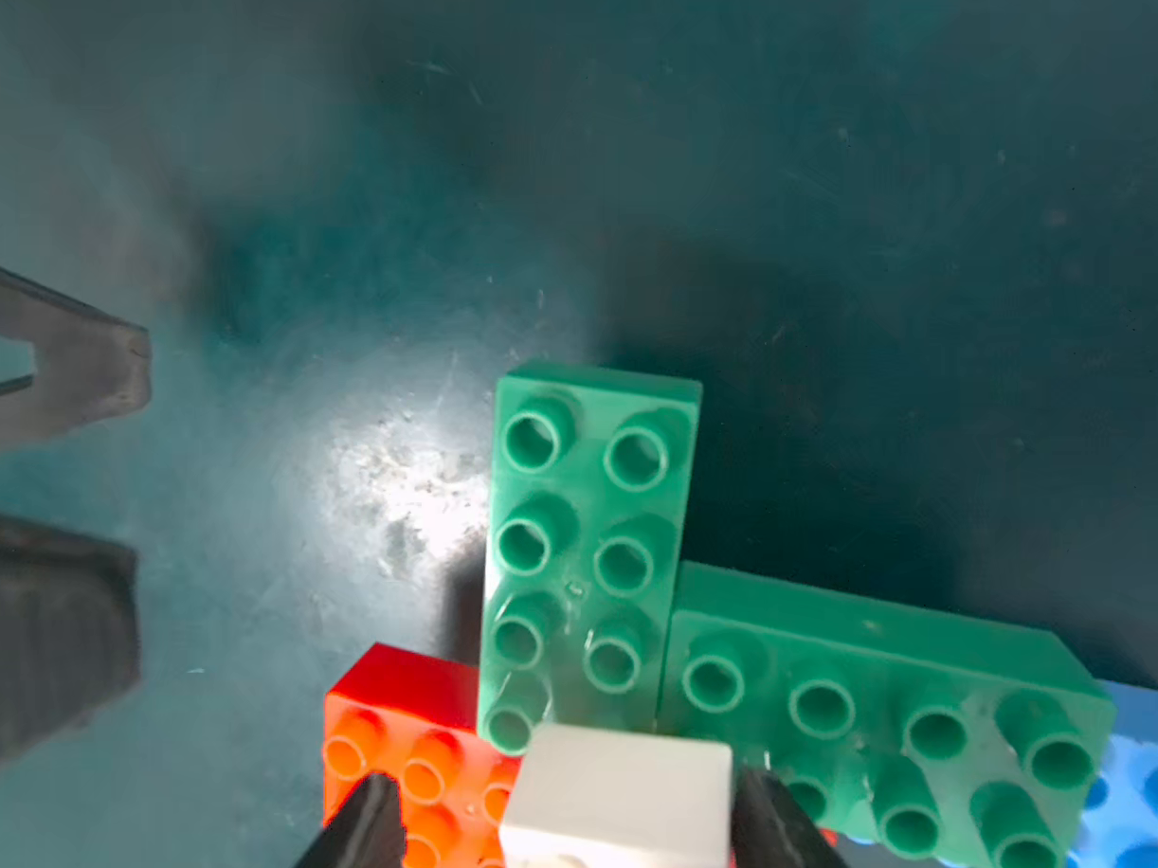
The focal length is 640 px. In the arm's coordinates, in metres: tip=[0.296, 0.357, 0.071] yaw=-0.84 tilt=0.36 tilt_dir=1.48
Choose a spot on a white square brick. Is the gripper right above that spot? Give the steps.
White square brick: pixel (614, 833)
Spot straight below the gripper: (545, 817)
Offset right in the picture ≈ 0.011 m
Offset up in the picture ≈ 0.002 m
Picture right, in the arm's axes = (cos(yaw), sin(yaw)) = (cos(-0.84), sin(-0.84)) = (0.667, -0.745)
Picture up, in the arm's axes = (-sin(yaw), cos(yaw)) = (0.745, 0.667)
Move = offset right * picture right + offset up * picture up = 0.011 * (0.667, -0.745) + 0.002 * (0.745, 0.667) = (0.009, -0.007) m
New position = tip + move = (0.296, 0.357) + (0.009, -0.007) = (0.305, 0.350) m
Length of the move = sqrt(0.009^2 + (-0.007)^2) = 0.011 m
Lined up (within 0.02 m)? 0.011 < 0.02, so yes
